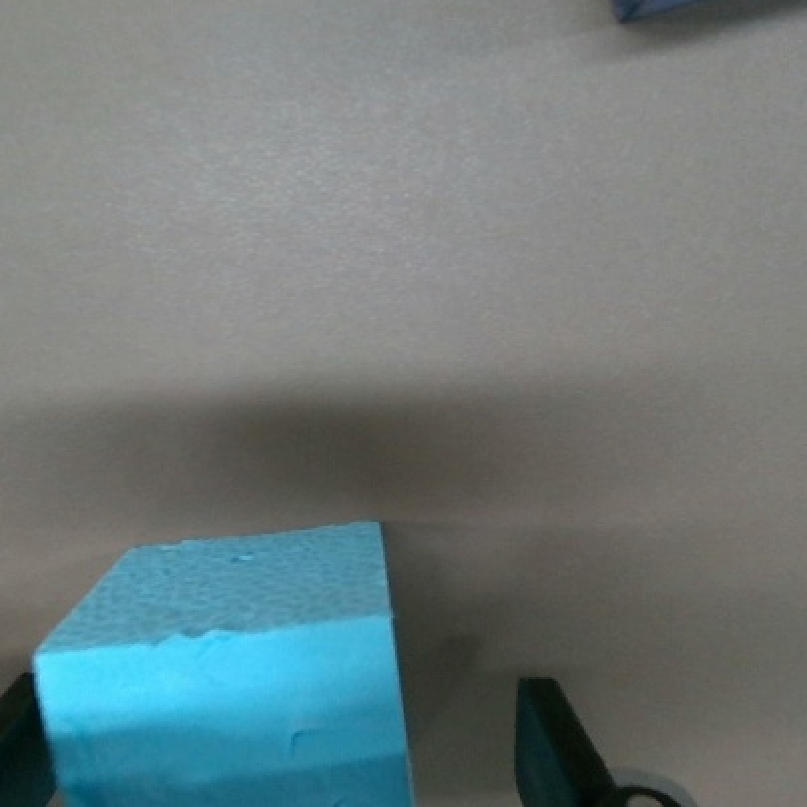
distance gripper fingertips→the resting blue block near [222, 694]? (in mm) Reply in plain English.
The distance separating the resting blue block near [222, 694] from the fingertips is 44 mm.

